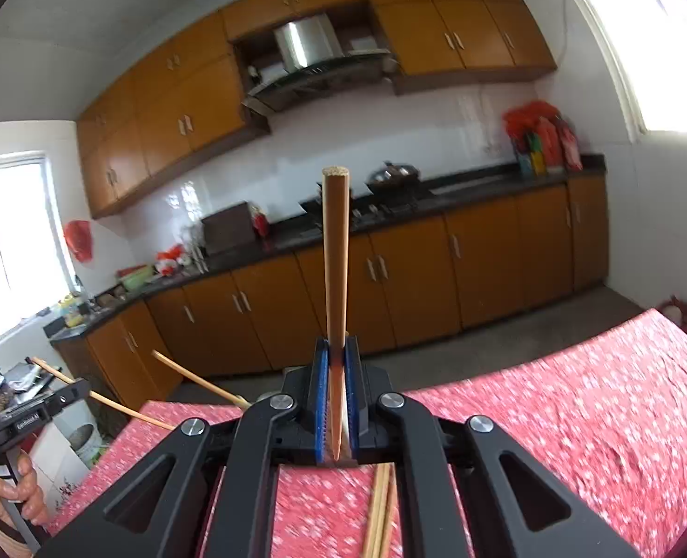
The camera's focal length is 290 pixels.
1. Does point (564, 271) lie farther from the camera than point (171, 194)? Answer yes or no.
No
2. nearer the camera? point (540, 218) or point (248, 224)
Point (540, 218)
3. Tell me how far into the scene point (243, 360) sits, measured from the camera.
About 5.5 feet
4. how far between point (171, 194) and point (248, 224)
About 2.5 feet
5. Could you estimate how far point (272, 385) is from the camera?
About 5.3 feet
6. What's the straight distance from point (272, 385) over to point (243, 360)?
About 0.8 feet
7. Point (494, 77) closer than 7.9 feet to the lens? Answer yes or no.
Yes
